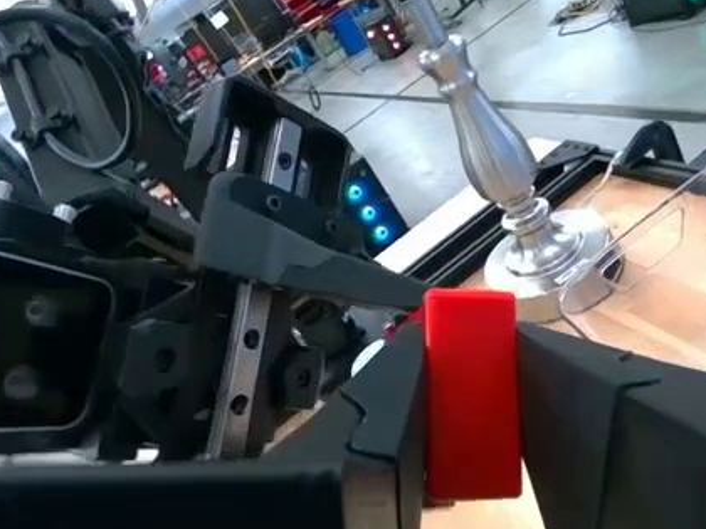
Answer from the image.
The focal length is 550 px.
Seen from the camera, the point at (367, 93) lies at a depth of 5.20 m.
The distance between the camera and the point at (308, 41) comes out to 5.45 m.
Measured from the camera, the point at (550, 52) is 3.81 m away.
From the lens, the point at (626, 128) is about 2.42 m away.
Out of the point at (276, 249) and the point at (521, 10), the one further from the camera is the point at (521, 10).
The camera sees the point at (256, 232) at a depth of 0.16 m.
